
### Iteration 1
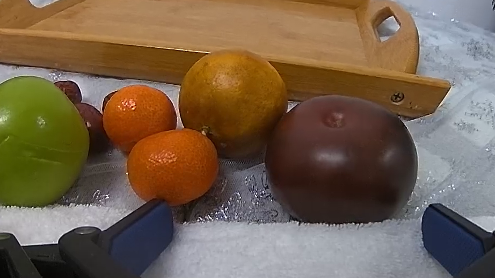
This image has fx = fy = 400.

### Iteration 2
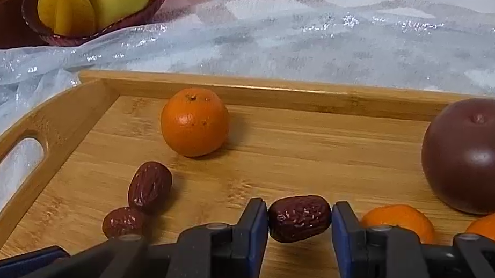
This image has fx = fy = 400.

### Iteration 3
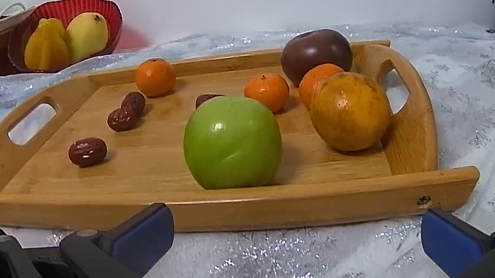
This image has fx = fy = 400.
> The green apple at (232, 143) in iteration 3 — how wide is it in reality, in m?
0.057
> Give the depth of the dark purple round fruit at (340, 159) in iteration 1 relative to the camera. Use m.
0.150
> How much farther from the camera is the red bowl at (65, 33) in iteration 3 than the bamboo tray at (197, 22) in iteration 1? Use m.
0.210
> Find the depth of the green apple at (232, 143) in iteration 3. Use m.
0.211
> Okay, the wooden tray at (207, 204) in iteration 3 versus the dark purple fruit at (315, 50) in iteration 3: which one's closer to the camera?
wooden tray
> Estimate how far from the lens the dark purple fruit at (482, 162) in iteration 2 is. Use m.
0.168
